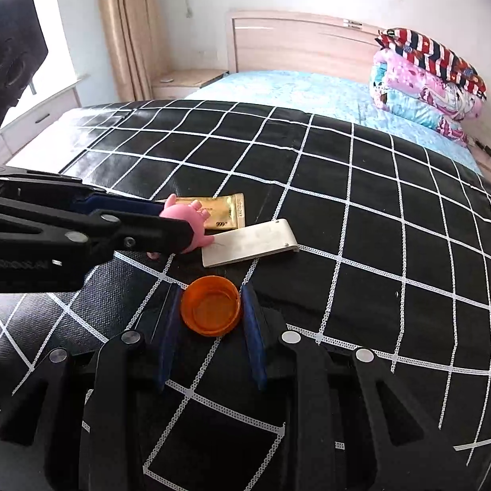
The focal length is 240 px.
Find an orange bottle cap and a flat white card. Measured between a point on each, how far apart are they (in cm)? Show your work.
Orange bottle cap: pixel (210, 306), depth ≈ 11.6 cm
Flat white card: pixel (250, 242), depth ≈ 14.4 cm
Offset across the image ≈ 3.8 cm
Depth offset = 14.4 - 11.6 = 2.8 cm
Distance = √(offset across the image² + depth offset²) = √(3.8² + 2.8²) = 4.7 cm
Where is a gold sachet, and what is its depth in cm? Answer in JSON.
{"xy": [222, 212], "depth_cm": 16.6}
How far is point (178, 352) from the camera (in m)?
0.115
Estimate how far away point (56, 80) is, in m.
1.239
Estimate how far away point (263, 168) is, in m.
0.197
